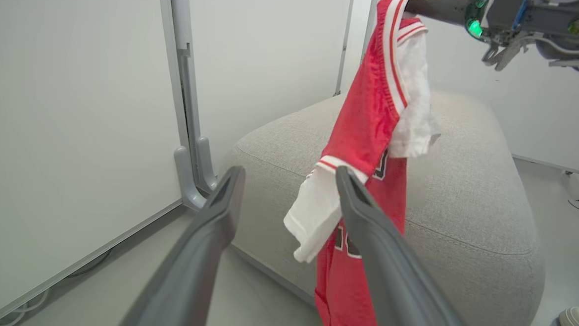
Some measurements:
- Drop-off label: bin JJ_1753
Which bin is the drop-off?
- Bin JJ_1753
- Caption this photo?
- Red and white garment held up by a gripper
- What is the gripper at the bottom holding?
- Nothing clearly; its fingers are open near the garment
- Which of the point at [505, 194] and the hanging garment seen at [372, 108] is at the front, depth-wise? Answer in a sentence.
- The hanging garment seen at [372, 108] is closer.
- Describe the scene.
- A red and white garment hangs from a dark gripper at the upper right, in front of a large grey upholstered seat. Two dark gripper fingers reach in from the bottom of the view. White panels with a grey frame stand behind, on a pale floor.
